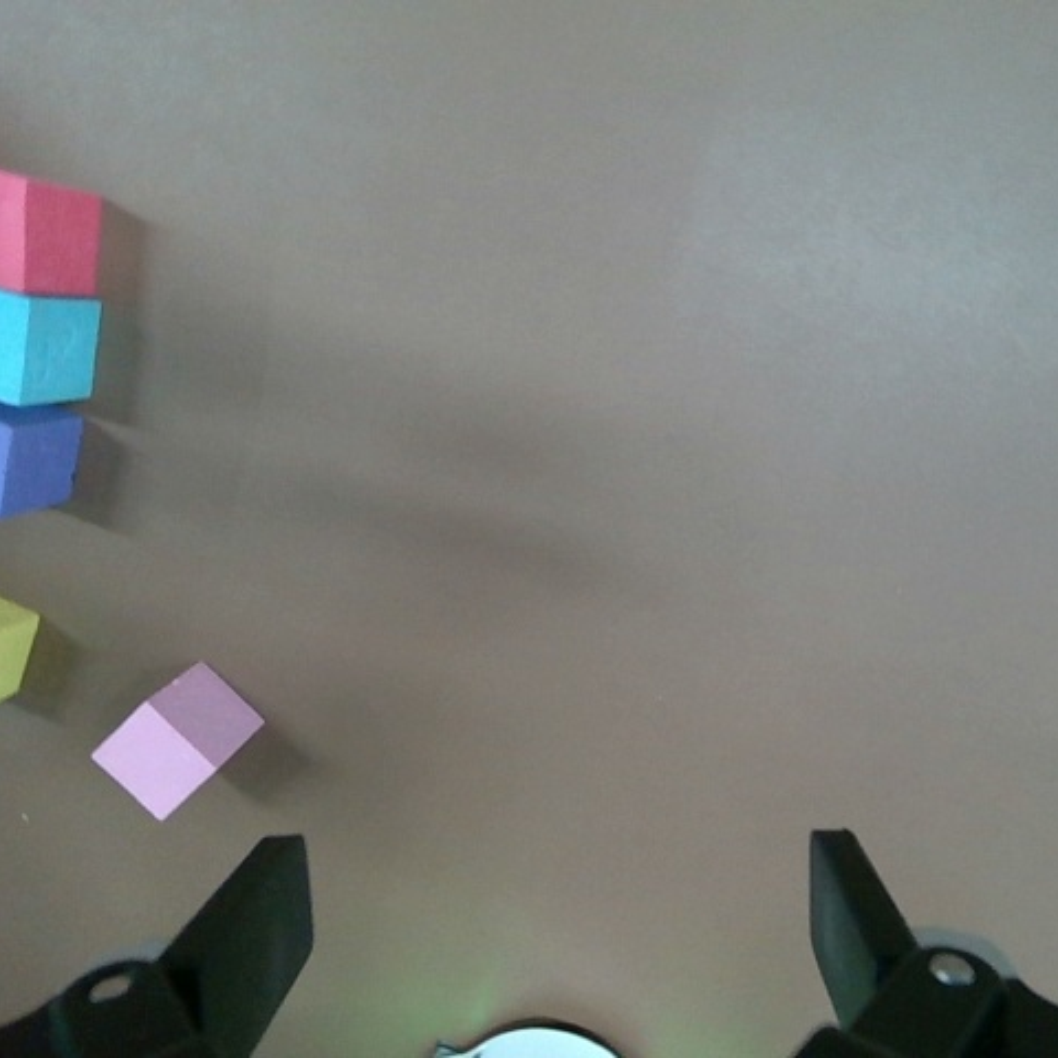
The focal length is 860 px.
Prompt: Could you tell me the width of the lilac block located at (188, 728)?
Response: approx. 57 millimetres

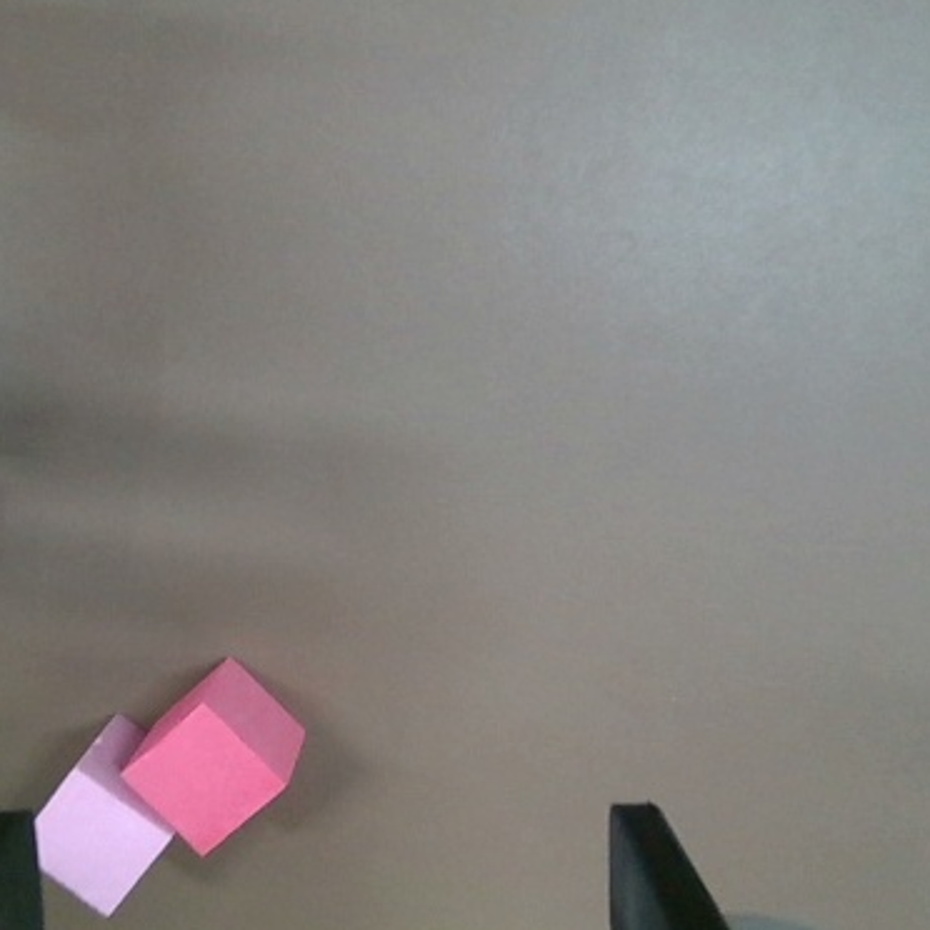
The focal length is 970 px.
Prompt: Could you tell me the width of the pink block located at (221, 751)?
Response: approx. 80 millimetres

